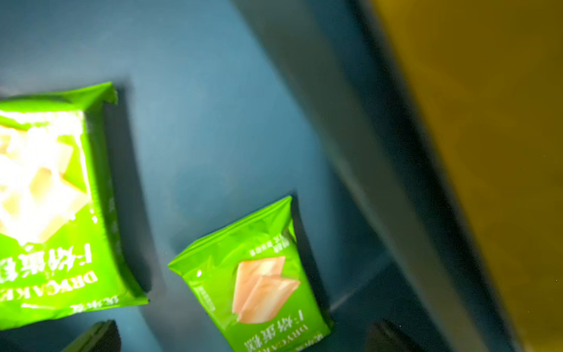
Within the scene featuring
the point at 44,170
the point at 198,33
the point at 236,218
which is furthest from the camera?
the point at 236,218

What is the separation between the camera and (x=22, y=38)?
0.354ft

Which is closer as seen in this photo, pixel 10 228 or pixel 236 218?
pixel 10 228

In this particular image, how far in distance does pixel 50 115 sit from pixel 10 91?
3.9 cm

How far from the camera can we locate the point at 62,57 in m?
0.112

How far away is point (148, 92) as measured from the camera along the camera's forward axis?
0.123 metres

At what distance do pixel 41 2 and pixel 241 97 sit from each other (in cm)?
9.9

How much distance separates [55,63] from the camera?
112 millimetres

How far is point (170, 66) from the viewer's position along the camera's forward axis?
4.86 inches

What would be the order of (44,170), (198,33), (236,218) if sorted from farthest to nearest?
(236,218) → (198,33) → (44,170)

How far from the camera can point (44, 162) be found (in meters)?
0.098

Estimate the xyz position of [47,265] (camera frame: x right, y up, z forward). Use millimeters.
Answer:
(-109, -39, 108)

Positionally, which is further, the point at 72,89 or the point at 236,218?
the point at 236,218

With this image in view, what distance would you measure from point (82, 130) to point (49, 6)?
0.059 meters

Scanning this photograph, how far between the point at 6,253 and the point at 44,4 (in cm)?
10.7

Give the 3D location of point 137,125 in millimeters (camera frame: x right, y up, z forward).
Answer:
(-72, 24, 124)

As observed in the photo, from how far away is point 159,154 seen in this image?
130 millimetres

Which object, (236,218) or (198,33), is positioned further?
(236,218)

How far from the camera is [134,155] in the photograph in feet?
0.415

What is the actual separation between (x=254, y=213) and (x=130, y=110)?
0.081 m

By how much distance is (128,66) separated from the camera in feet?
0.390

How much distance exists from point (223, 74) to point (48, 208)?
0.099 meters

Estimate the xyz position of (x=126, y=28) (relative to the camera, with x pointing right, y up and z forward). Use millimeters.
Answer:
(-73, 65, 117)
